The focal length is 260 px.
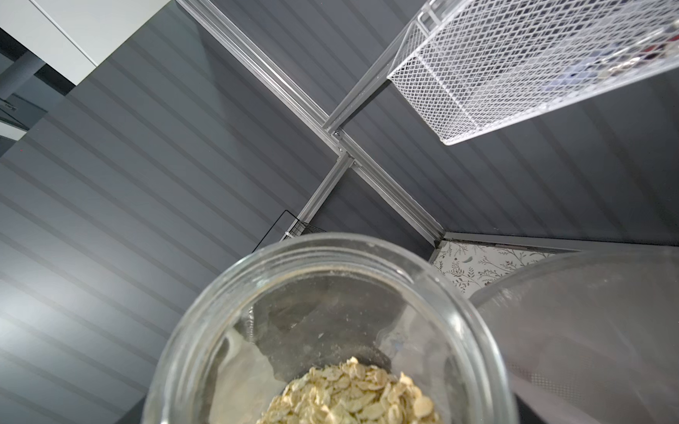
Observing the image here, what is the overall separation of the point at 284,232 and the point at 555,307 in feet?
1.90

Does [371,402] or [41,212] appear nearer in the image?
[371,402]

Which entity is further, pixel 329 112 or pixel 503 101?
pixel 329 112

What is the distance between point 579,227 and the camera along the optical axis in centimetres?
46.9

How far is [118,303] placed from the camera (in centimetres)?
56.2

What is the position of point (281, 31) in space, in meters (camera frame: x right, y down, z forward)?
(-0.124, -0.354, 0.542)

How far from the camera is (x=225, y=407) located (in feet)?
0.24

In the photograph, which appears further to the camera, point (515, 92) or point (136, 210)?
point (136, 210)

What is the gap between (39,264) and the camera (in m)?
0.52

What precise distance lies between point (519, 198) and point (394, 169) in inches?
11.77

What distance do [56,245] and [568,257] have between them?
838 mm

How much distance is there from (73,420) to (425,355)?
2.726 ft

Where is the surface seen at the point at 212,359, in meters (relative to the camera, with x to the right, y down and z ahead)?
(-0.036, 0.039, 0.072)

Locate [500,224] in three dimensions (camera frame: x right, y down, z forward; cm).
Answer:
(37.1, 2.6, 60.5)

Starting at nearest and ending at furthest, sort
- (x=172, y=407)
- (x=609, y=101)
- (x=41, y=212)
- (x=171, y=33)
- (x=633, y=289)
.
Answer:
(x=172, y=407), (x=633, y=289), (x=609, y=101), (x=41, y=212), (x=171, y=33)

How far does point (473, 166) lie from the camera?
51.2 centimetres

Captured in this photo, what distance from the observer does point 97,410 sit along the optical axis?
1.783ft

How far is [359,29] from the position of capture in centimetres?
41.9

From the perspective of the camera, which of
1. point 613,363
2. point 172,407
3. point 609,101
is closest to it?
point 172,407

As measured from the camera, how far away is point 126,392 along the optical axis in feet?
1.84

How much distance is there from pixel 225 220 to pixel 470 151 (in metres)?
0.57

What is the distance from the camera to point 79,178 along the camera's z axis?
0.55 meters

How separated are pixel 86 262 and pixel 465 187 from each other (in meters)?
0.84
